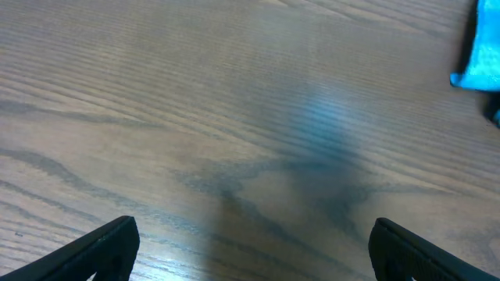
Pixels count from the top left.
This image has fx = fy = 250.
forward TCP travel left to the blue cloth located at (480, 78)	17.5cm
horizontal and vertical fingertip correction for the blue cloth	right by 22.1cm, up by 1.9cm
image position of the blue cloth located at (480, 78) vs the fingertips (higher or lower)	higher
